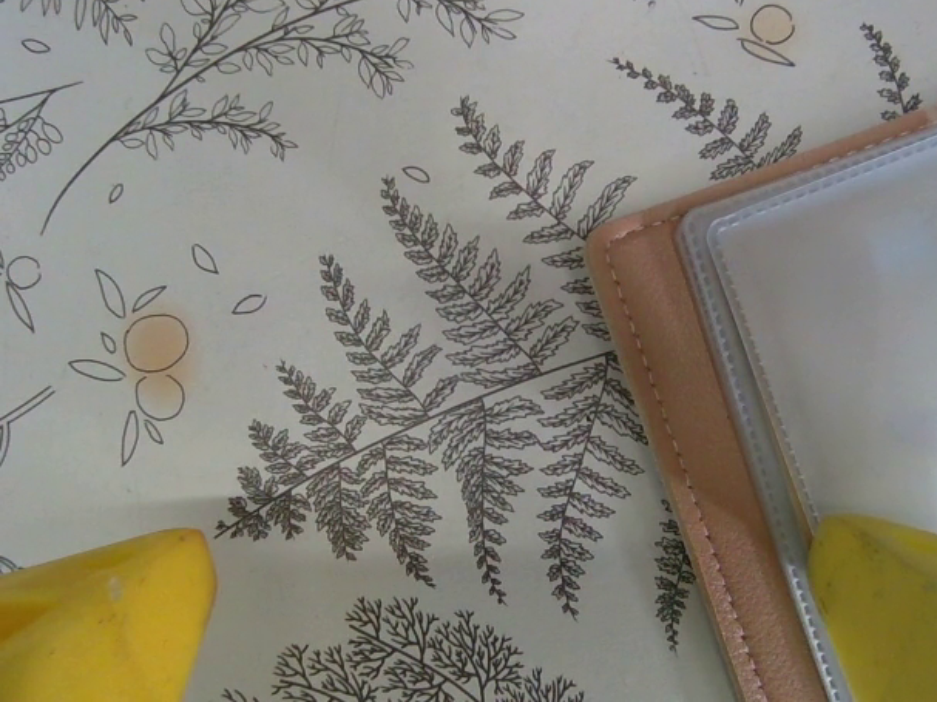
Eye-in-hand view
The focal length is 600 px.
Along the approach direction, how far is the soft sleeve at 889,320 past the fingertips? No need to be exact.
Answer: approx. 2 centimeters
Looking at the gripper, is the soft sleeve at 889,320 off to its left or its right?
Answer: right
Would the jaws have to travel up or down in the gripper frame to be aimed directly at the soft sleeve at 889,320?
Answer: up
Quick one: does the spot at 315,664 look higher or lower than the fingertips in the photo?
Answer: lower
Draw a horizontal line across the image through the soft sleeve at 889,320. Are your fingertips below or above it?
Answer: below
